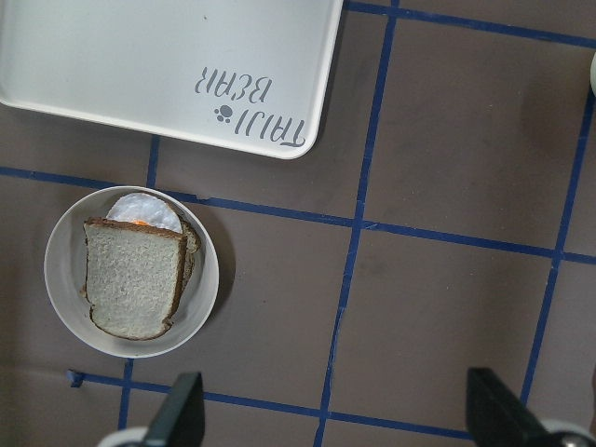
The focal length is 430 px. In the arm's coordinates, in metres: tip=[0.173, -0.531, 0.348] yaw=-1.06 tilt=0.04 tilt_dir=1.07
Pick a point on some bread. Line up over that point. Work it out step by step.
Bread: at (135, 261)
Where the gripper would land: (318, 256)
Offset right in the picture ≈ -0.200 m
Offset up in the picture ≈ 0.003 m
Picture right, in the arm's axes = (cos(yaw), sin(yaw)) = (cos(-1.06), sin(-1.06)) = (0.489, -0.872)
Picture up, in the arm's axes = (-sin(yaw), cos(yaw)) = (0.872, 0.489)
Move = offset right × picture right + offset up × picture up = -0.200 × (0.489, -0.872) + 0.003 × (0.872, 0.489) = (-0.095, 0.176) m
Goal = tip + move = (0.173, -0.531) + (-0.095, 0.176) = (0.078, -0.355) m
Length of the move = √((-0.095)² + 0.176²) = 0.200 m
Lined up already (within 0.02 m)? 0.200 ≥ 0.02, so no
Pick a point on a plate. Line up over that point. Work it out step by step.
Plate: at (65, 263)
Where the gripper would land: (318, 256)
Offset right in the picture ≈ -0.296 m
Offset up in the picture ≈ -0.004 m
Picture right, in the arm's axes = (cos(yaw), sin(yaw)) = (cos(-1.06), sin(-1.06)) = (0.489, -0.872)
Picture up, in the arm's axes = (-sin(yaw), cos(yaw)) = (0.872, 0.489)
Move = offset right × picture right + offset up × picture up = -0.296 × (0.489, -0.872) + (-0.004) × (0.872, 0.489) = (-0.148, 0.256) m
Goal = tip + move = (0.173, -0.531) + (-0.148, 0.256) = (0.025, -0.275) m
Length of the move = √((-0.148)² + 0.256²) = 0.296 m
Lined up already (within 0.02 m)? 0.296 ≥ 0.02, so no
